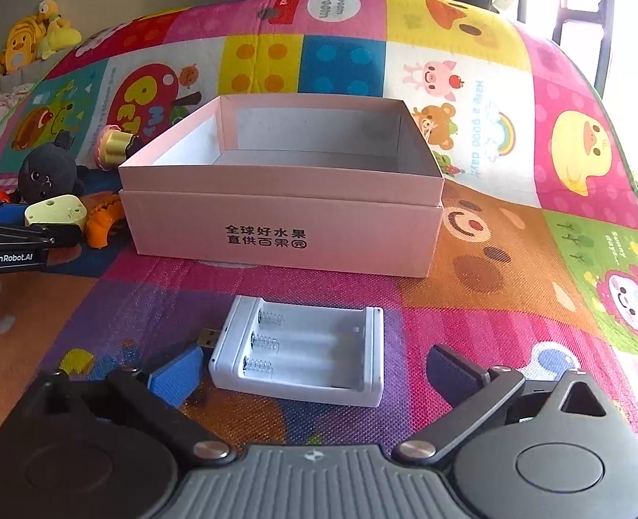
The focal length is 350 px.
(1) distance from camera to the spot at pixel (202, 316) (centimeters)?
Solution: 18.6
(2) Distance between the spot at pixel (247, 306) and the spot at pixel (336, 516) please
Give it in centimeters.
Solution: 11.5
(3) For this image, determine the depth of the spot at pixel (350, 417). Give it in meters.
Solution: 0.138
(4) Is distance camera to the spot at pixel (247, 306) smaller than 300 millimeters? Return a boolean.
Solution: True
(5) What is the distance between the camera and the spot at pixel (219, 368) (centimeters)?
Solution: 12.7
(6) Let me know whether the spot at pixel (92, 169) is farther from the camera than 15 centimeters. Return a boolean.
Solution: True
